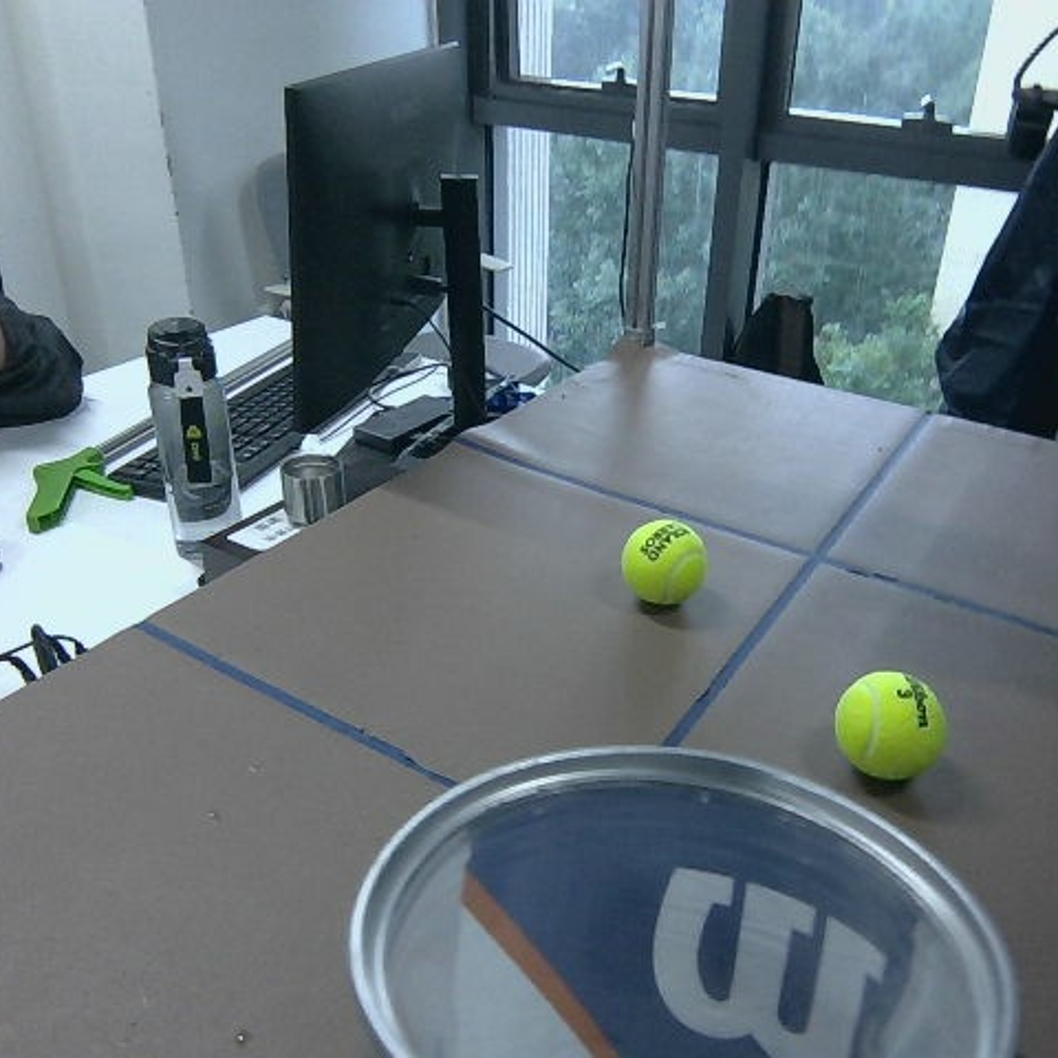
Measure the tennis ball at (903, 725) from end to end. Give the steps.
Physical size ≈ 6.7 cm
Edges: (836, 725), (946, 725)
Size in the image = 946 - 836 = 110 px
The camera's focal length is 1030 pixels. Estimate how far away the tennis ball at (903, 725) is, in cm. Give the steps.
Distance = focal length * physical size / size in the image = 1030 * 6.7 / 110 = 62.7 cm
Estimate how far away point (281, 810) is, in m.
0.62
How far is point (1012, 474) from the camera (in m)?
1.07
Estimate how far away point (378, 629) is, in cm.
78.1
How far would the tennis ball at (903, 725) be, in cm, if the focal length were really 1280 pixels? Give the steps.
Distance = focal length * physical size / size in the image = 1280 * 6.7 / 110 = 78.0 cm
